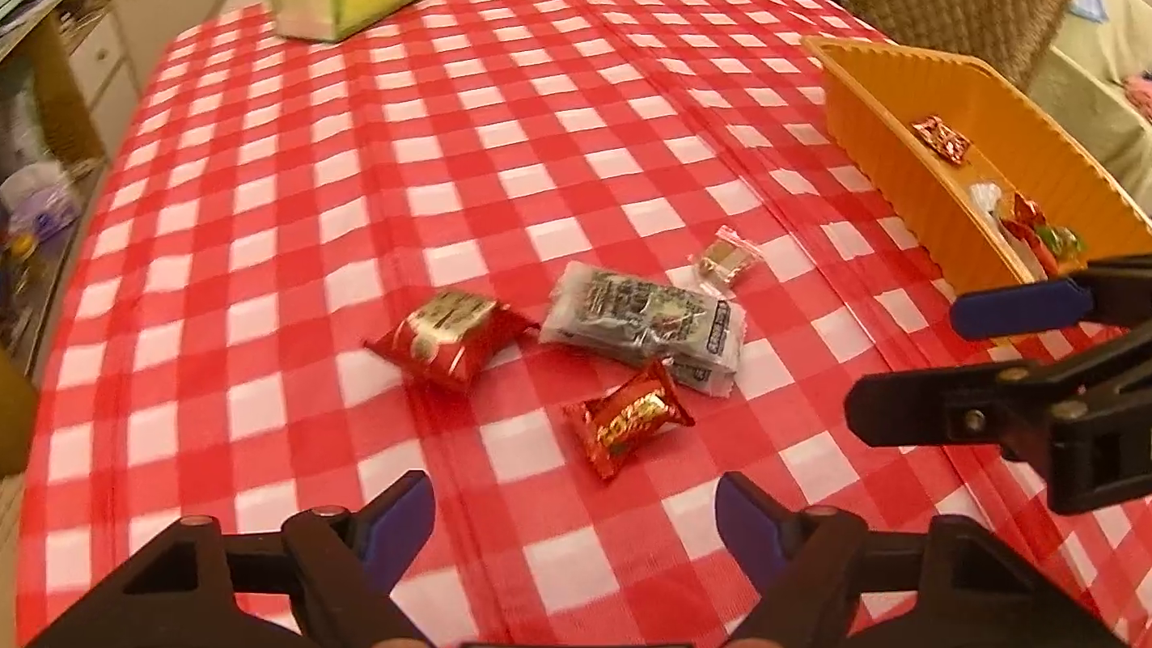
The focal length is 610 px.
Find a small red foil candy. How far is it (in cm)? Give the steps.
Position in the image: (614, 423)
Endpoints: (582, 445), (677, 395)
Span in the image = √((677 - 582)² + (445 - 395)²) = 107 px
Actual span ≈ 4.3 cm
Depth = focal length × actual span / span in the image = 610 × 4.3 / 107 = 24.5 cm
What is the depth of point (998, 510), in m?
0.220
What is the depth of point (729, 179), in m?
0.360
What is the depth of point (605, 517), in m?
0.223
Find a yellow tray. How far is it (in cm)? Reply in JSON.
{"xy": [887, 153], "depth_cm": 33.6}
